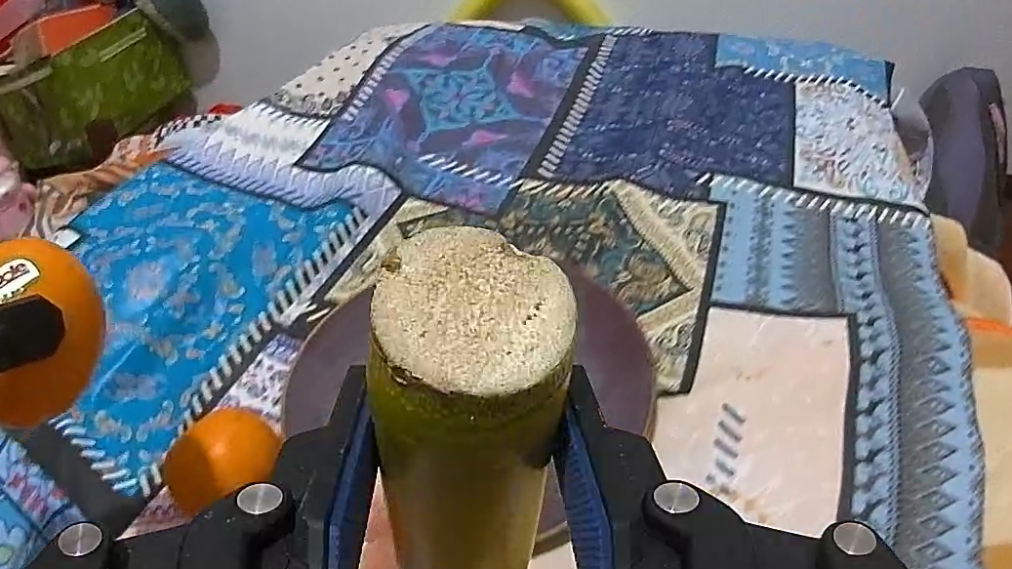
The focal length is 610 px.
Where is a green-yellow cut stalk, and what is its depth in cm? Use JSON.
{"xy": [466, 423], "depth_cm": 8.9}
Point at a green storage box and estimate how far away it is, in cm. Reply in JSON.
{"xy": [86, 90], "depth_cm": 126.6}
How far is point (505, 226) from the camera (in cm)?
44.2
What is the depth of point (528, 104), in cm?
55.7
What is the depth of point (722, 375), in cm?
30.0
